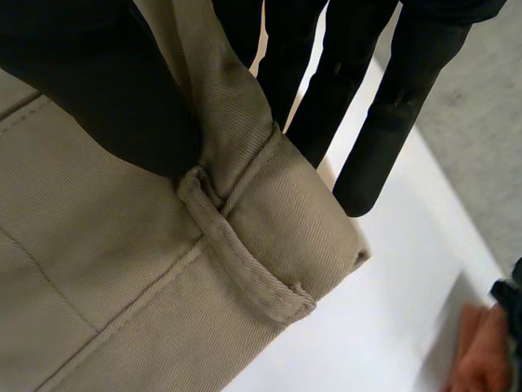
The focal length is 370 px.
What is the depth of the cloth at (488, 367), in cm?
30.1
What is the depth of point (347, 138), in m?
0.41
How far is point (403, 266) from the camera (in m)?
0.36
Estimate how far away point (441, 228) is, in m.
0.49
